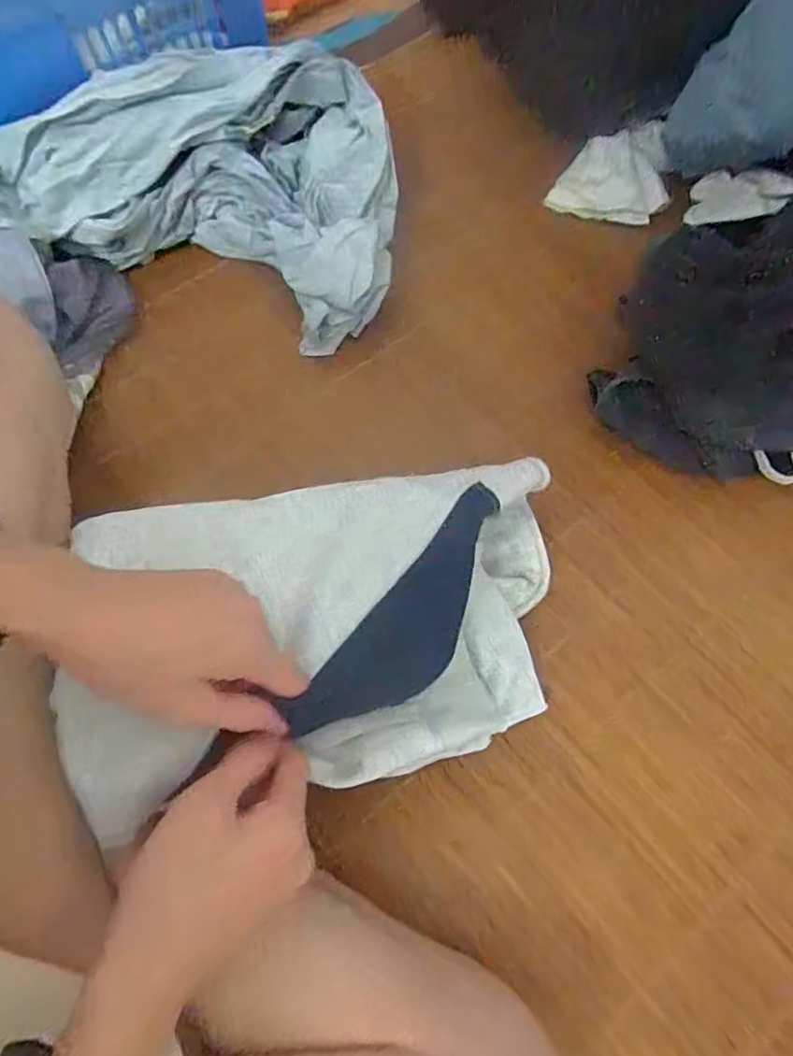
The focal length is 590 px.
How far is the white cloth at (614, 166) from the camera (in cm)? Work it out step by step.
Endpoints: (543, 199), (669, 199)
Real span: about 13.4 cm
Span in pixels = 669 - 543 = 126 px
Distance from the camera = focal length * real span / span in pixels = 590 * 13.4 / 126 = 62.7 cm
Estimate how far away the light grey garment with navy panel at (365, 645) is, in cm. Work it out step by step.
Endpoints: (52, 691), (524, 632)
Real span: about 32.2 cm
Span in pixels = sqrt((524 - 52)^2 + (691 - 632)^2) = 476 px
Distance from the camera = focal length * real span / span in pixels = 590 * 32.2 / 476 = 39.9 cm
